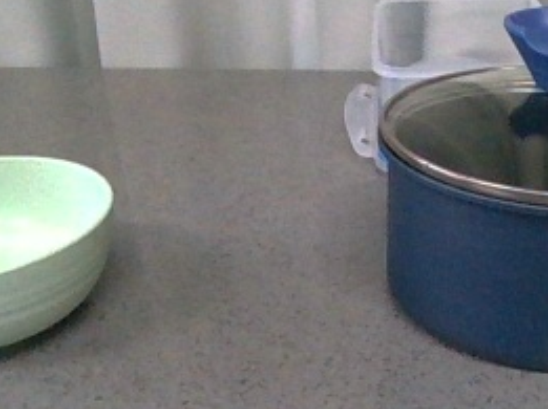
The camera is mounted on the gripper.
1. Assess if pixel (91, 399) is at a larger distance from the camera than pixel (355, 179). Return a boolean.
False
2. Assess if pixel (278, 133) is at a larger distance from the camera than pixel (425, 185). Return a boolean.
True
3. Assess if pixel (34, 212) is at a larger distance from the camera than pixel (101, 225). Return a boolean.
True
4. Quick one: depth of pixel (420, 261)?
0.380 m.
